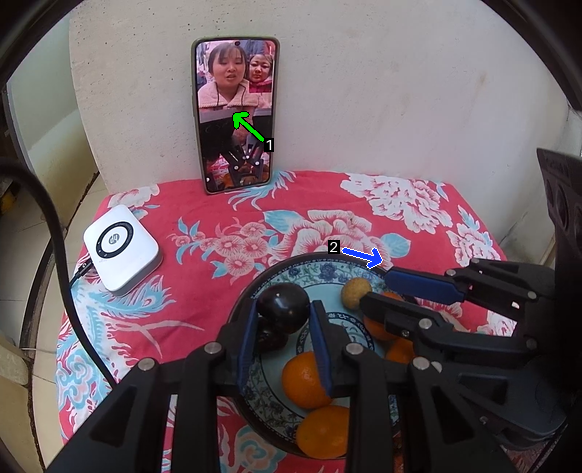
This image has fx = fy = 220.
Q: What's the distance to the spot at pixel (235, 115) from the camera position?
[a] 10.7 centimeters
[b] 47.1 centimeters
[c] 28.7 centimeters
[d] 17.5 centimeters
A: [d]
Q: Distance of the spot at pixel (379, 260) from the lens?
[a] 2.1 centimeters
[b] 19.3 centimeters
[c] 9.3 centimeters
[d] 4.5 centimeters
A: [b]
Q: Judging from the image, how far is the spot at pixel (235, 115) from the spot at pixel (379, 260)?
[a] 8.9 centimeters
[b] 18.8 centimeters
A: [b]
